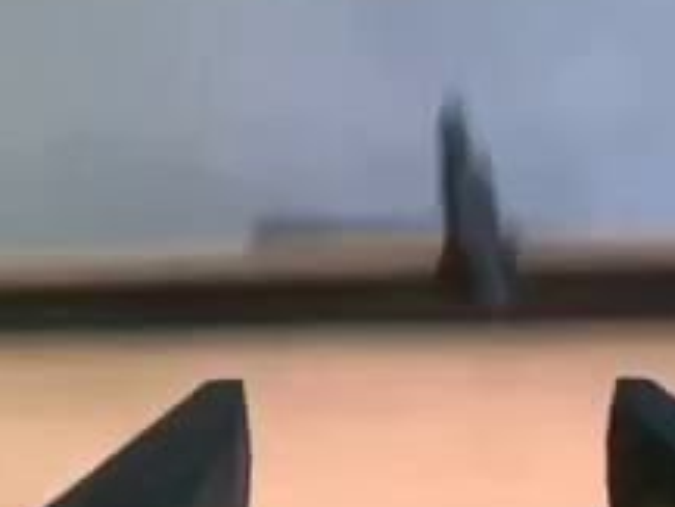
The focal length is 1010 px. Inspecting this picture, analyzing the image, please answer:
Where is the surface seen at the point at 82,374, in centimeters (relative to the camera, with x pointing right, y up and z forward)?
(-9.4, -4.5, 37.3)

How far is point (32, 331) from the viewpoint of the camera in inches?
15.23

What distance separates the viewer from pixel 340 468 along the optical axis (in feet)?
1.091

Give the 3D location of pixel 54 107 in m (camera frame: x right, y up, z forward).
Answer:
(-0.383, 0.198, 1.370)

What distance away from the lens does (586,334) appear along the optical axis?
1.096 feet

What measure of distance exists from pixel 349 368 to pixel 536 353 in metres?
0.064

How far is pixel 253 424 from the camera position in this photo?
3.64 inches

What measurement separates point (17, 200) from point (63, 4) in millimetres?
329

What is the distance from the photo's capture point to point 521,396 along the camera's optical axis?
1.079 feet

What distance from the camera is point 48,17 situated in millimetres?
1459

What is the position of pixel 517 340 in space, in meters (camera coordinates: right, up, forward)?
(0.061, -0.029, 0.338)

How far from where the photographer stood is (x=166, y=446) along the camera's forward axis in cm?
8.6

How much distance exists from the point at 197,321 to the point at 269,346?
0.097ft

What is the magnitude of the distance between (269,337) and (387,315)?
0.144ft

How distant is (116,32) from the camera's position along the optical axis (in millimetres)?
1407

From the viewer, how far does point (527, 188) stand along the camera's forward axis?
3.496 ft

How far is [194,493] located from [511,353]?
269mm

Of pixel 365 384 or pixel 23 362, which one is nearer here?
pixel 365 384
